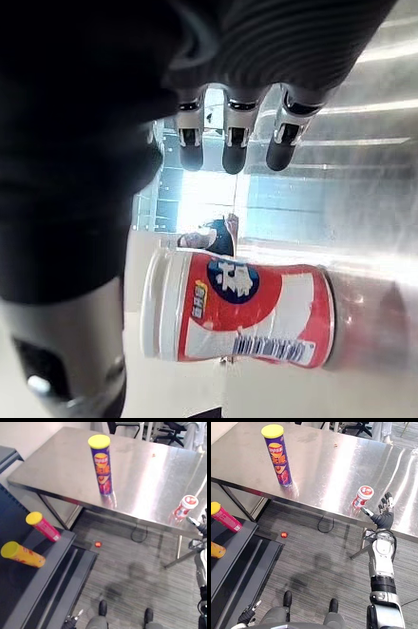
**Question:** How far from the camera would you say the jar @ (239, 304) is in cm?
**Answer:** Roughly 15.6 cm from the viewpoint.

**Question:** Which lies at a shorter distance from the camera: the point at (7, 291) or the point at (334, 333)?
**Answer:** Should be the point at (7, 291).

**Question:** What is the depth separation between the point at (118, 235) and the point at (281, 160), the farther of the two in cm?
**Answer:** 10.8 cm, approximately.

